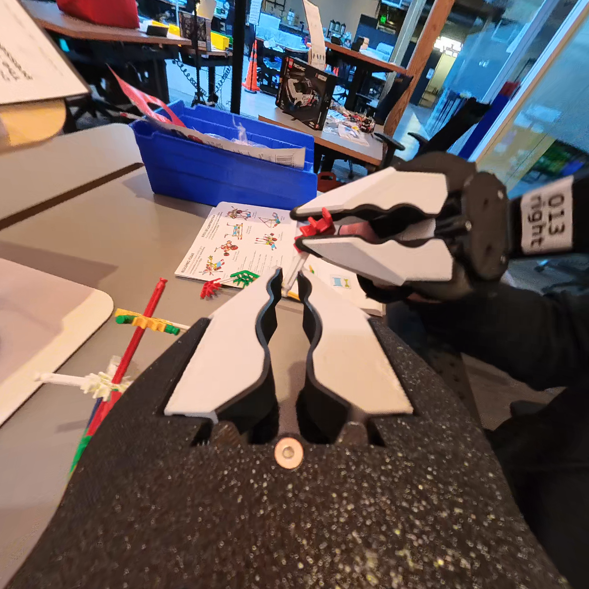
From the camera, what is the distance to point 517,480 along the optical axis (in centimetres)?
25.0

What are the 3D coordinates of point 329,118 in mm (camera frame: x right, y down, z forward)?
(227, -1139, 1597)

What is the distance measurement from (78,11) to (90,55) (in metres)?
0.342

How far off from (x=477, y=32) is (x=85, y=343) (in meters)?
7.113

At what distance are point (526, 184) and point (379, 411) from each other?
5.269 metres

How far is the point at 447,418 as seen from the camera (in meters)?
0.061

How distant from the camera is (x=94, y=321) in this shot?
0.249 meters

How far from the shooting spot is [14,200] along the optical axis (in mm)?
340

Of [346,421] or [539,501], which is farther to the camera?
[539,501]

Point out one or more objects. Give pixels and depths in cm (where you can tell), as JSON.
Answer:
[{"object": "long red rod", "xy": [140, 331], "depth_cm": 18.5}, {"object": "white rod", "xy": [292, 270]}]

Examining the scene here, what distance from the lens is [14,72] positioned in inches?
6.59

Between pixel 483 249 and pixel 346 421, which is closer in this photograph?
pixel 346 421

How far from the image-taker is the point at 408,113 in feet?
16.125

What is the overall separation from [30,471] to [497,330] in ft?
1.467

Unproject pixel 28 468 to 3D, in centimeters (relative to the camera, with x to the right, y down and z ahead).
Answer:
(-18.4, 12.1, 17.1)

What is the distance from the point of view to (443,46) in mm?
4757

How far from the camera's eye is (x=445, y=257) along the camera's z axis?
153 millimetres

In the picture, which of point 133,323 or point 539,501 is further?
point 539,501
